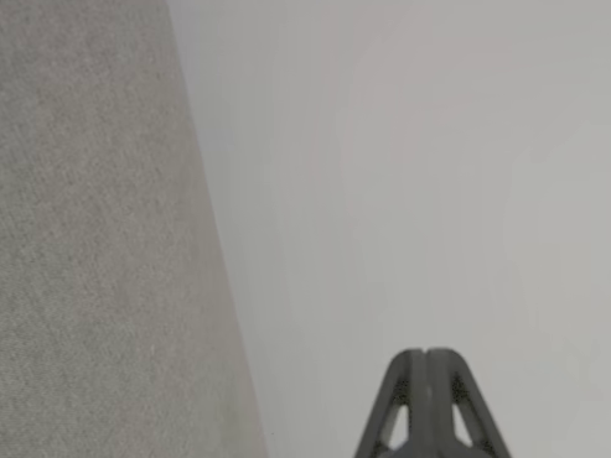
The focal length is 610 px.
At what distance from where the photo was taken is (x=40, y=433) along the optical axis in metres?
0.233

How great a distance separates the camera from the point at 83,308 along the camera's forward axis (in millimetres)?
261

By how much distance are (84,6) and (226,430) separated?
25.5 cm

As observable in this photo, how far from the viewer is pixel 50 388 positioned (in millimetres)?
239

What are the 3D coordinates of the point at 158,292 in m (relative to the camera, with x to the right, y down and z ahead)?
(-0.071, 0.031, 0.320)

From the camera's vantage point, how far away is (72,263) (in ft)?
0.843

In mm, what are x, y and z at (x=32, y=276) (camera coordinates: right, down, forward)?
(-94, 17, 235)

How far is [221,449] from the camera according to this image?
387 mm

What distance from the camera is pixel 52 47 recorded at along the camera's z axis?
0.253 meters

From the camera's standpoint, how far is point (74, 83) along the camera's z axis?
0.871 ft

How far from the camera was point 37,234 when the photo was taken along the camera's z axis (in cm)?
23.9

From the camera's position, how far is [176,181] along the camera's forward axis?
35.4 cm

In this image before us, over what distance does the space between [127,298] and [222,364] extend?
0.414ft

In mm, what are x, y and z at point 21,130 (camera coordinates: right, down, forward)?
(-96, -34, 234)
